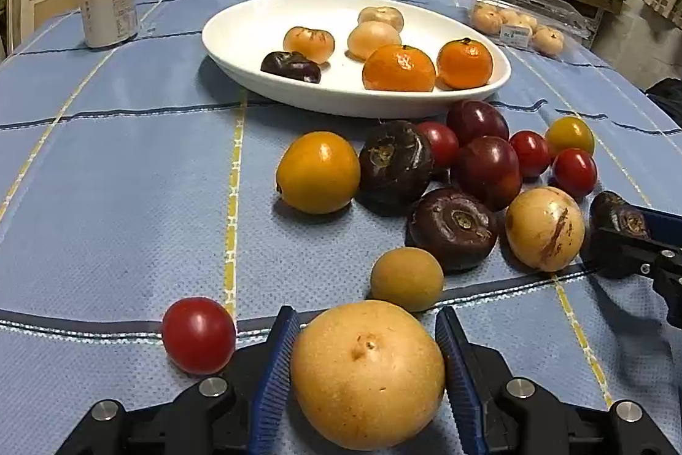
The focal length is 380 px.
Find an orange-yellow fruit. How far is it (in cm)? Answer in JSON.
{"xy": [318, 172], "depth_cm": 16.4}
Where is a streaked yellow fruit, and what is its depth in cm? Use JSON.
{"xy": [545, 229], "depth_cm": 16.5}
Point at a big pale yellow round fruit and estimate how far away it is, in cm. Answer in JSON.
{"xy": [367, 379], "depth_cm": 8.9}
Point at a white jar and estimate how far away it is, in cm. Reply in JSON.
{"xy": [109, 8], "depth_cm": 27.4}
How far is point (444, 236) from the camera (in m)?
0.164
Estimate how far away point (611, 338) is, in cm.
15.8
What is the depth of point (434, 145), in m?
0.196
